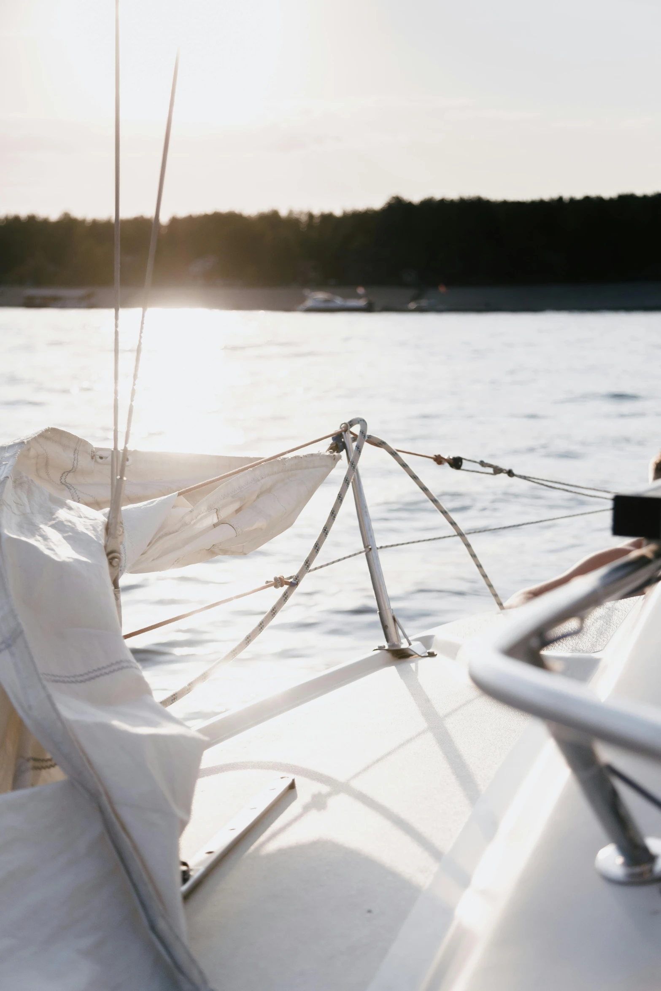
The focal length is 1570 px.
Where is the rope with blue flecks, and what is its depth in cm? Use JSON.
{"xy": [295, 578], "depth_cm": 409.8}
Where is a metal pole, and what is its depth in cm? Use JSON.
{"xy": [372, 554], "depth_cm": 438.1}
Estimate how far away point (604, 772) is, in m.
2.371
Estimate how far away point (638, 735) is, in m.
2.135
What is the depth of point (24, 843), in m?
2.940
